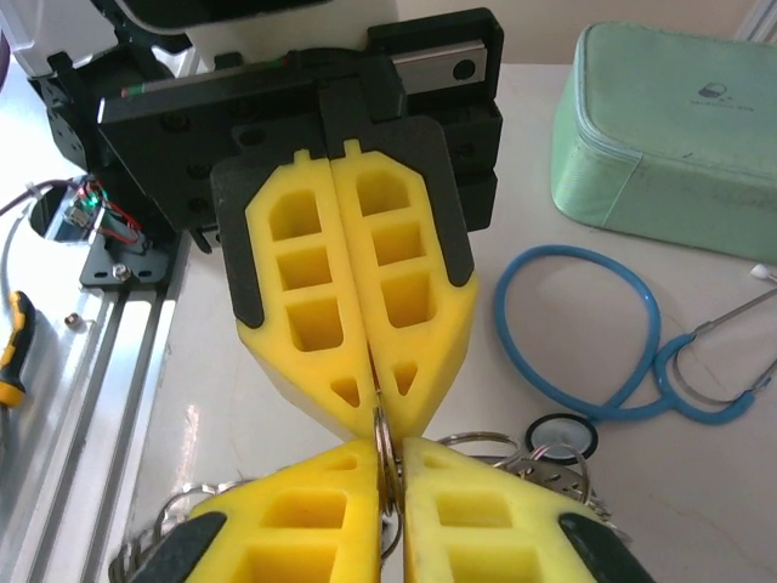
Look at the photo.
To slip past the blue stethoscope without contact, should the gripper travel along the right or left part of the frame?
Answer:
left
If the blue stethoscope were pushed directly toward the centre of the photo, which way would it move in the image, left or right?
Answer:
left
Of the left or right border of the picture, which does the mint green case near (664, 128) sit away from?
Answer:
left
